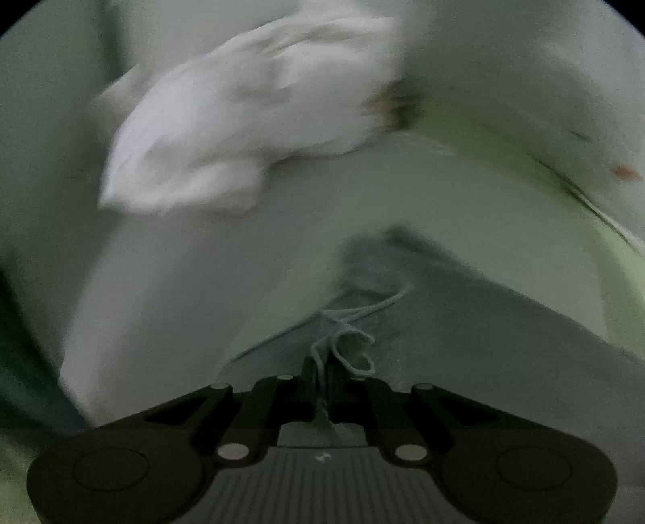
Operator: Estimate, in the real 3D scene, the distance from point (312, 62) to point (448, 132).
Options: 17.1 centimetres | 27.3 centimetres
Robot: 27.3 centimetres
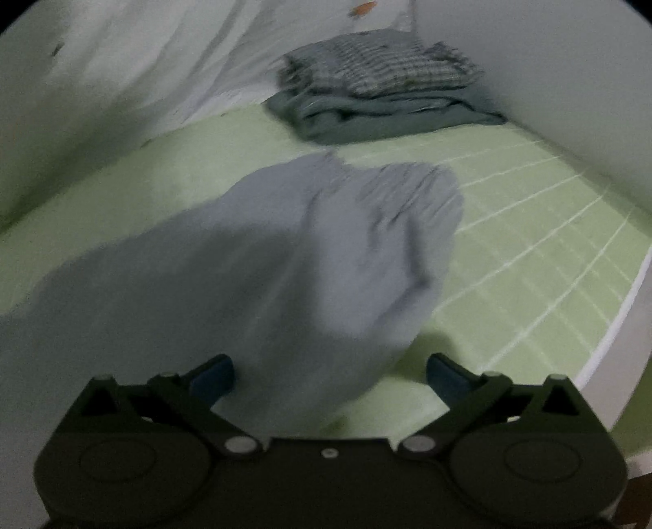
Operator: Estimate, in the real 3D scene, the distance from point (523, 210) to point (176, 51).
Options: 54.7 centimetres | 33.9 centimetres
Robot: 54.7 centimetres
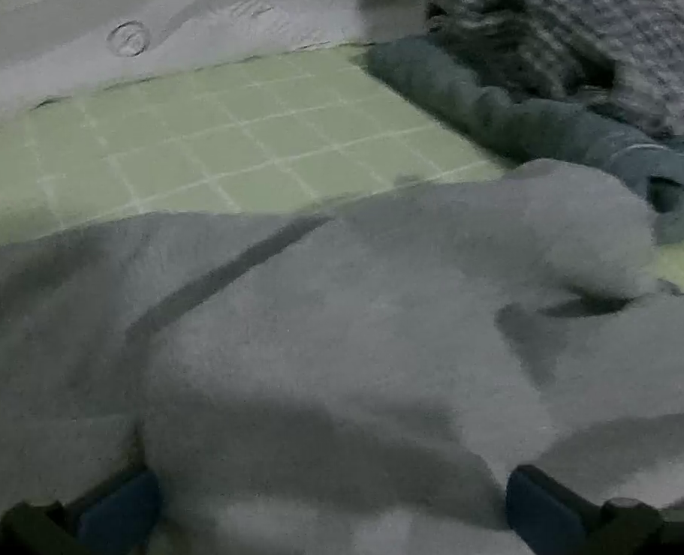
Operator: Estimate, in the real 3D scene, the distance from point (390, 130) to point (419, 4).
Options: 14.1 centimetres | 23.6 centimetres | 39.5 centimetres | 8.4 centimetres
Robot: 23.6 centimetres
